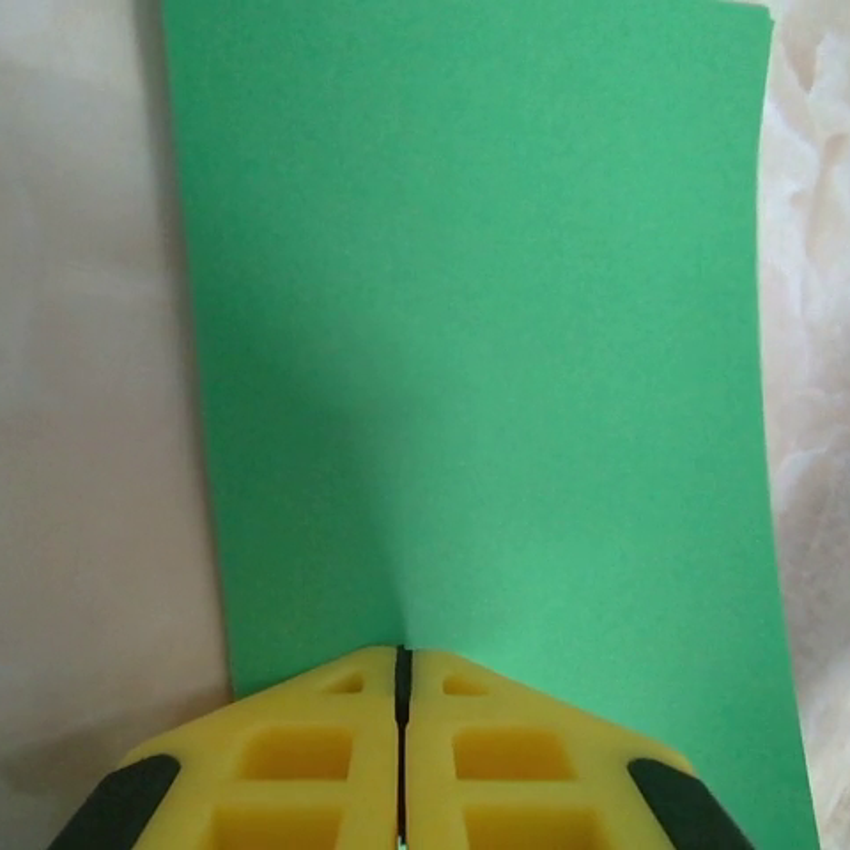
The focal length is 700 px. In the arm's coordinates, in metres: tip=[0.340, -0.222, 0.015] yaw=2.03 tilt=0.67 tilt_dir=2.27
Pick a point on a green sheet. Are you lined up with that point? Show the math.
Green sheet: at (470, 213)
Where the gripper would land if lowered vertically: (394, 677)
Offset right in the picture ≈ 0.010 m
Offset up in the picture ≈ 0.060 m
Picture right, in the arm's axes = (cos(yaw), sin(yaw)) = (cos(2.03), sin(2.03)) = (-0.443, 0.896)
Picture up, in the arm's axes = (-sin(yaw), cos(yaw)) = (-0.896, -0.443)
Move = offset right * picture right + offset up * picture up = 0.010 * (-0.443, 0.896) + 0.060 * (-0.896, -0.443) = (-0.058, -0.018) m
New position = tip + move = (0.340, -0.222) + (-0.058, -0.018) = (0.282, -0.240) m
Distance to move = sqrt((-0.058)^2 + (-0.018)^2) = 0.061 m
Lined up (within 0.02 m)? 0.061 >= 0.02, so no
